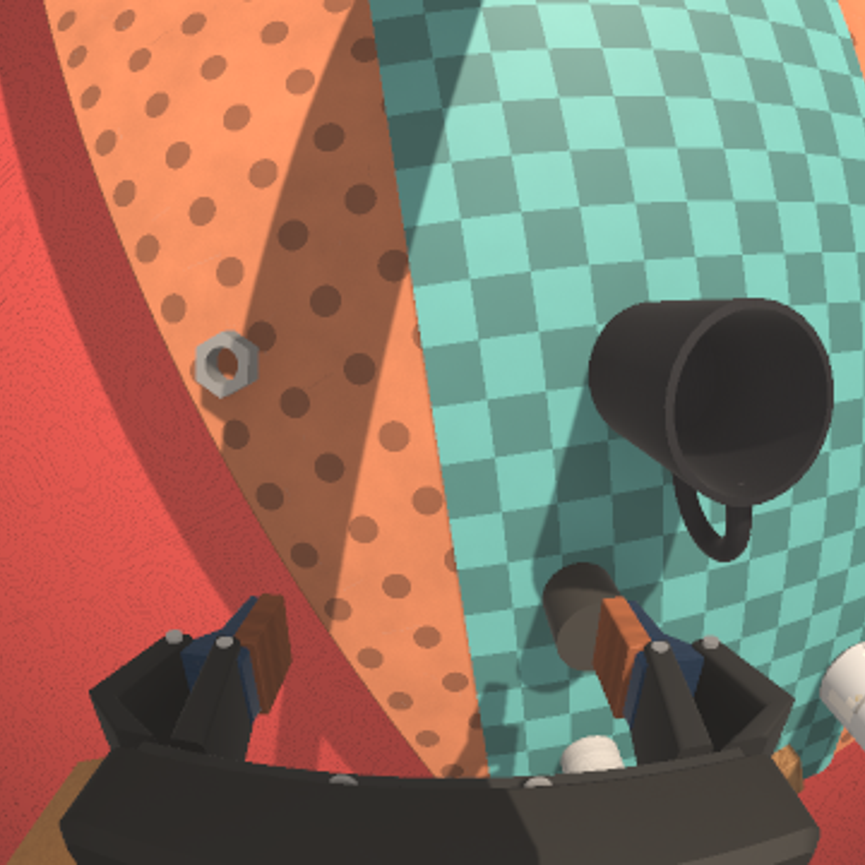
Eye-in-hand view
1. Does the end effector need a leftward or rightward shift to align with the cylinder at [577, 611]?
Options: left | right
right
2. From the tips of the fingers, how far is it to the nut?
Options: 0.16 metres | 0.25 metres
0.16 metres
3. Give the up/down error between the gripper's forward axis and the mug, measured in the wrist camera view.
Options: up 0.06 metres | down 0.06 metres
up 0.06 metres
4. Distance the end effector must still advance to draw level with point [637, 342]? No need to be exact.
0.04 metres
